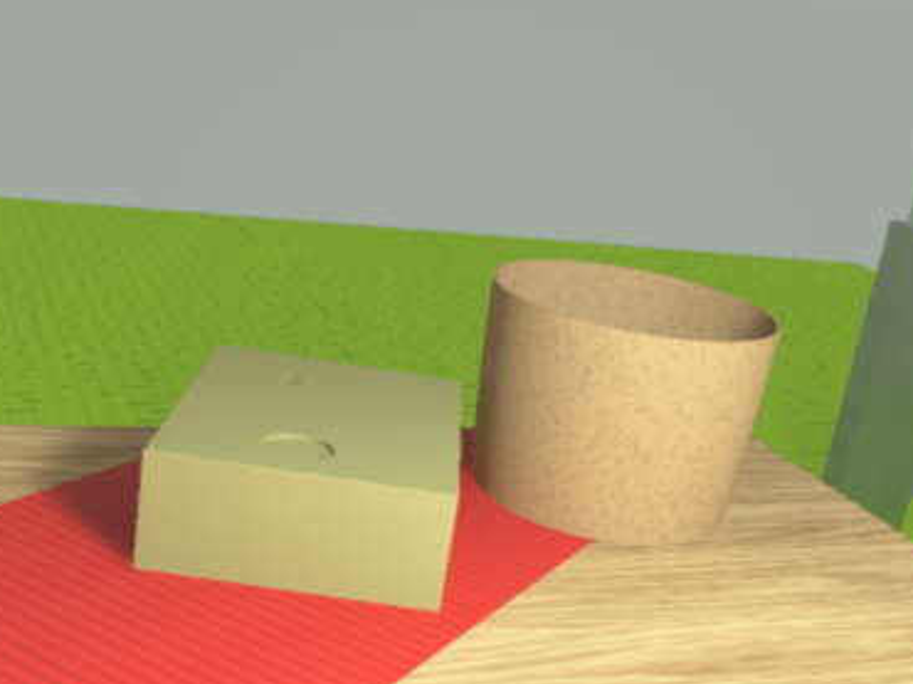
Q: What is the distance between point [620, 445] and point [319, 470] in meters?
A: About 0.214 meters.
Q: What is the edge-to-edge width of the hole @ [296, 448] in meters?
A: About 0.043 meters.
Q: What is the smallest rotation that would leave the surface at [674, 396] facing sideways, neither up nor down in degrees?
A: About 2 degrees.
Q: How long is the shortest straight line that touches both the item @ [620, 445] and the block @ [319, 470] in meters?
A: About 0.013 meters.
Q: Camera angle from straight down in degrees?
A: About 74 degrees.
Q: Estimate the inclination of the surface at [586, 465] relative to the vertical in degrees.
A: About 4 degrees.
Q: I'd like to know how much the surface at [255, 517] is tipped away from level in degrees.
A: About 90 degrees.
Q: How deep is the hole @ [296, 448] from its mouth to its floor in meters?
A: About 0.003 meters.
